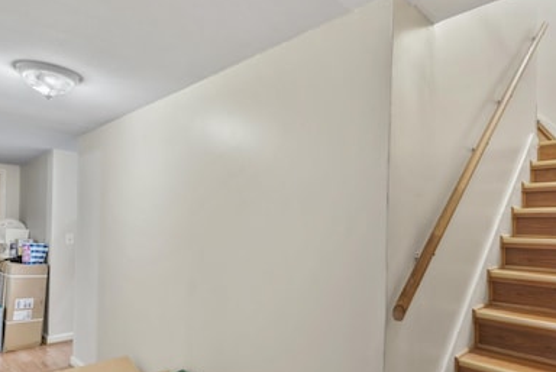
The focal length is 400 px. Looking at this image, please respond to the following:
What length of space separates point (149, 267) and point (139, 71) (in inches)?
48.5

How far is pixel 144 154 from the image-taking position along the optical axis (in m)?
2.91

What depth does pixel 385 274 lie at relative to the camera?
4.46 feet

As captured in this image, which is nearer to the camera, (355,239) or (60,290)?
(355,239)

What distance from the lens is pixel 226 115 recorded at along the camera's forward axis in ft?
7.19

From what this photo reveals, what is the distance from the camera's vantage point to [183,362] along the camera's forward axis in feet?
7.65

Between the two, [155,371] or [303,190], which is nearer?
[303,190]

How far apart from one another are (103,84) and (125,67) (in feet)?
1.16

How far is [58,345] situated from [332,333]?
4.20 m

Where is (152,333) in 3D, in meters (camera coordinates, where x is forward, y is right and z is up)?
(2.62, -0.81, -0.98)

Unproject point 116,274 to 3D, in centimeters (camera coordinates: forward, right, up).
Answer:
(311, -120, -69)

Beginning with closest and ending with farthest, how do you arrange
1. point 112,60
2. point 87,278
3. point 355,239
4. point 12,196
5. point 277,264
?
1. point 355,239
2. point 277,264
3. point 112,60
4. point 87,278
5. point 12,196

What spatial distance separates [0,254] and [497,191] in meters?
6.00

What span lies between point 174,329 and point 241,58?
5.28ft

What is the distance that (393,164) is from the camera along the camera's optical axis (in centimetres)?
141

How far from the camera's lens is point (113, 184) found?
3248 mm

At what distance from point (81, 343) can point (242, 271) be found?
250cm

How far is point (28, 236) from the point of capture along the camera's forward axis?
214 inches

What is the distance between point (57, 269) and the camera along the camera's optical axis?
469 centimetres

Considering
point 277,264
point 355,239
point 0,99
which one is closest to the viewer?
point 355,239

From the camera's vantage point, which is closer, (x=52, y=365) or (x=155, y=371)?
(x=155, y=371)

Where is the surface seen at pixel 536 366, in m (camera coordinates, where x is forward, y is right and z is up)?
(1.66, 1.20, -0.84)

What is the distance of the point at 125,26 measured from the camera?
73.1 inches
